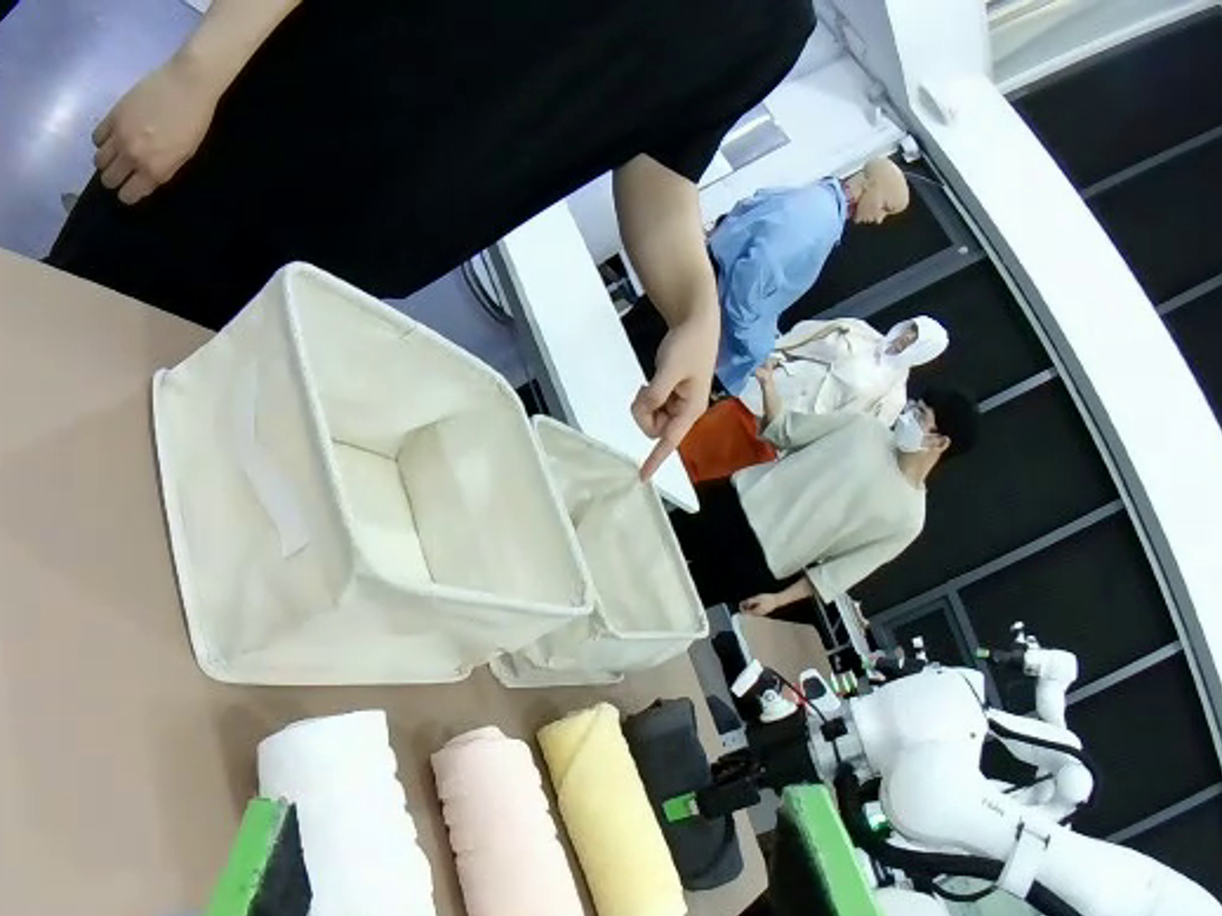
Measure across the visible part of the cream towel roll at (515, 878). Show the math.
Actual span ≈ 7.6 cm
Edge pixels: (463, 895), (569, 862)
Span in pixels = √((569 - 463)² + (895 - 862)²) = 111 px
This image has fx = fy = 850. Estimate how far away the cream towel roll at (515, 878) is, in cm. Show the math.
Distance from the camera = focal length × actual span / span in pixels = 850 × 7.6 / 111 = 58.2 cm
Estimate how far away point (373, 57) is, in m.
0.533
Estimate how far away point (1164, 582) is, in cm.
306.4
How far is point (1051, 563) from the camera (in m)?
3.378
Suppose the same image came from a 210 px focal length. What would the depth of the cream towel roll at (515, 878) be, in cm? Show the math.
Distance from the camera = focal length × actual span / span in pixels = 210 × 7.6 / 111 = 14.4 cm
